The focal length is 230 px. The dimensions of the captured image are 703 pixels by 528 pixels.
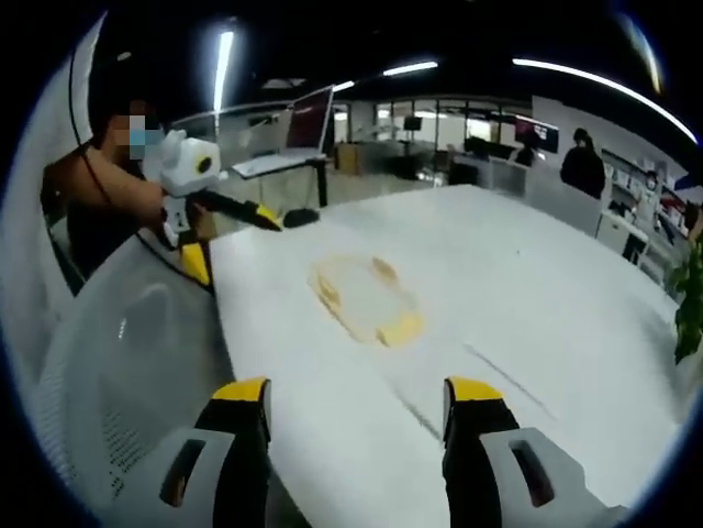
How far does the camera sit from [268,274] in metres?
0.388

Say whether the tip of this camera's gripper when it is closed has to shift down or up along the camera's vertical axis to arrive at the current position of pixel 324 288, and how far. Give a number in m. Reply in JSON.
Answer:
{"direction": "up", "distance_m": 0.031}

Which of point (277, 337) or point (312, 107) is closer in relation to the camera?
point (277, 337)

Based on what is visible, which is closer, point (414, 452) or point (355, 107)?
point (414, 452)

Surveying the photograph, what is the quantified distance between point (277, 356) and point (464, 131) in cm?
543.3

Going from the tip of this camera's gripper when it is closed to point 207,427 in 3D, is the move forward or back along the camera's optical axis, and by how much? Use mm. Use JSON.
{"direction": "back", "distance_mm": 72}

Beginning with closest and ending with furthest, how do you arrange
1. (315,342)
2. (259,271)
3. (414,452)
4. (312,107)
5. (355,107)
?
(414,452)
(315,342)
(259,271)
(312,107)
(355,107)

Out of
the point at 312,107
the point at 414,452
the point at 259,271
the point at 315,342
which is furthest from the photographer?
the point at 312,107

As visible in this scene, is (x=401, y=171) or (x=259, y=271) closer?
(x=259, y=271)

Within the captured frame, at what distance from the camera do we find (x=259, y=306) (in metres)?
0.320

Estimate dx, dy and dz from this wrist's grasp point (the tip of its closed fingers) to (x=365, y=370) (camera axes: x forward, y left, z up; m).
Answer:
(0.106, 0.000, -0.052)

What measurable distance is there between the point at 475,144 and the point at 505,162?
2.874 m

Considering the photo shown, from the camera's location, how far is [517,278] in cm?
36.4

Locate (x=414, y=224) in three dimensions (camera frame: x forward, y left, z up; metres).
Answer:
(0.566, -0.151, 0.115)

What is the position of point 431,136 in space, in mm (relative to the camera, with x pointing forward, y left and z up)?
(4380, -1703, 2983)

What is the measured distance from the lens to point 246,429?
6.1cm

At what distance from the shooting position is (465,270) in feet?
1.287

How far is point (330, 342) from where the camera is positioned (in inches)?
10.51

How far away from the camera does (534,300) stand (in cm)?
31.0

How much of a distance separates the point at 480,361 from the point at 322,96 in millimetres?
810

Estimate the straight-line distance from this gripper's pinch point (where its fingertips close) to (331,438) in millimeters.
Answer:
110

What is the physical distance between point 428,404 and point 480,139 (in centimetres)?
523.5

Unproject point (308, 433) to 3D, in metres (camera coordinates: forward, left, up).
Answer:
(0.172, 0.043, -0.150)

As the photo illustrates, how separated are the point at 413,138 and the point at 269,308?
17.800 ft

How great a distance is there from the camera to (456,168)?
13.066 ft

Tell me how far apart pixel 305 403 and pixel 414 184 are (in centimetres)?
462.1

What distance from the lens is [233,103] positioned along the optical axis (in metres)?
3.748
